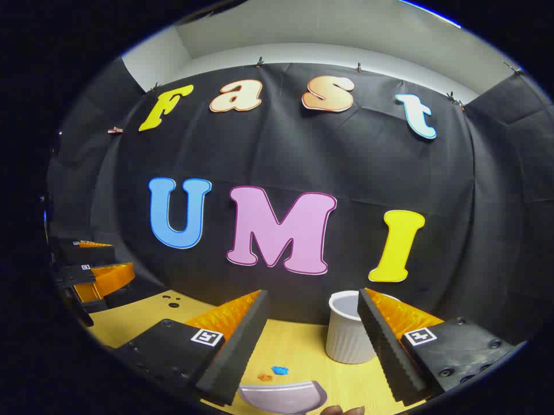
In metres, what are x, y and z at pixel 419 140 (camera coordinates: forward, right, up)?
(0.508, 0.530, 0.307)

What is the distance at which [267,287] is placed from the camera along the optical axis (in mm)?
616

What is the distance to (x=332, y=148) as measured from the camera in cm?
57.4

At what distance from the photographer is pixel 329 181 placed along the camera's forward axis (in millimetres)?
573

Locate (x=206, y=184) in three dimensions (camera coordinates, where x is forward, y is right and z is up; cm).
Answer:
(65.1, -26.4, 9.7)

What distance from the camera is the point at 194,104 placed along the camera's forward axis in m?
0.681

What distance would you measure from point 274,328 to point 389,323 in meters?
0.710

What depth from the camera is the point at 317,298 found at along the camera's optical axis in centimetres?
57.9

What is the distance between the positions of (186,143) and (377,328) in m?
0.842

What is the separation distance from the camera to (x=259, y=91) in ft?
2.068

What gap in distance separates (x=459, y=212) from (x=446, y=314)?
0.535 m

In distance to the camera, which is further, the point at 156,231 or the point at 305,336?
the point at 156,231

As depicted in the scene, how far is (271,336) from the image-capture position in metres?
0.532

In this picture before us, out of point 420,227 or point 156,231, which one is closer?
point 420,227

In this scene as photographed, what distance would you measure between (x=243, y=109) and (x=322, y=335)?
105.7 centimetres

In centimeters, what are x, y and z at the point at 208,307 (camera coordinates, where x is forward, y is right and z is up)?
(68.7, -34.1, -50.2)

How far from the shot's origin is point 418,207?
0.511 m

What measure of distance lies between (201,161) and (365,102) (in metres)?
0.688

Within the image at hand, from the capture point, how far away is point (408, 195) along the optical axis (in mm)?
520

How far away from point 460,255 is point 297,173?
2.595 ft
